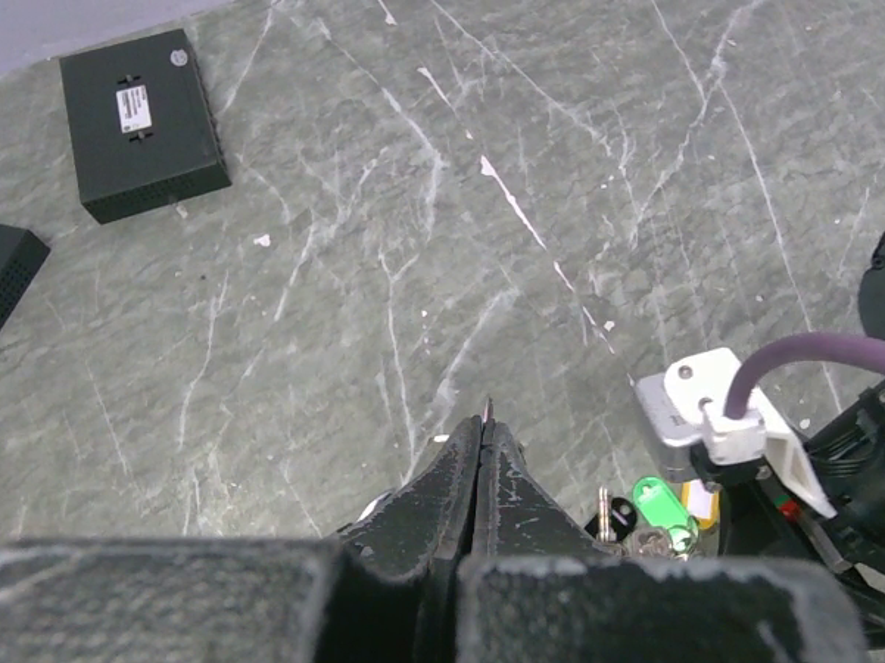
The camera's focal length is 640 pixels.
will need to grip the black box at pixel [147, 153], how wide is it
0.101 m

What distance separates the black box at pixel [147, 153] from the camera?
0.469 m

